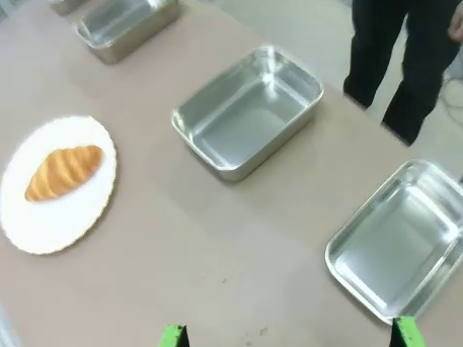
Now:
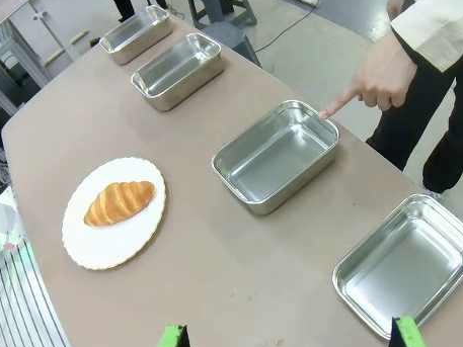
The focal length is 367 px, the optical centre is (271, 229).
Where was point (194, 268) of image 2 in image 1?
[155, 247]
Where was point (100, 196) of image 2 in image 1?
[42, 167]
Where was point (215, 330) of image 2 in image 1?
[186, 320]
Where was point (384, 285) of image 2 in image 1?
[377, 261]
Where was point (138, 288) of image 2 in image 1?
[90, 274]
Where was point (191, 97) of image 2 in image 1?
[144, 47]
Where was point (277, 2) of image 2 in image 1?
out of view
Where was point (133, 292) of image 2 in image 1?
[85, 279]
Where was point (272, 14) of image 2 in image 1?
out of view
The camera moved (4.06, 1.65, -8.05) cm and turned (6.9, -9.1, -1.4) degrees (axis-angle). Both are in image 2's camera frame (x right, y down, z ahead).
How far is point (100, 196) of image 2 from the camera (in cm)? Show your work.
Same point in image 1: (42, 167)
Lens distortion: too large to triangulate
Estimated depth ≈ 57.6 cm
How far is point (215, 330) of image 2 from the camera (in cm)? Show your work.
Same point in image 1: (186, 320)
Lens distortion: small
With the camera's turn undone = (186, 320) rotated by (-6.9, 9.1, 1.4) degrees = (241, 364)
Disparity in y = 364 − 330 = 34 px
Pixels from centre = 364 − 229 = 135 px
Depth = (focal length × move down − pixels from centre × move ahead) ÷ disparity = (367 × 1.65 − 135 × (-8.05)) ÷ 34 = (605.55 − (-1086.75)) ÷ 34 = 1692.3 ÷ 34 = 49.8 cm
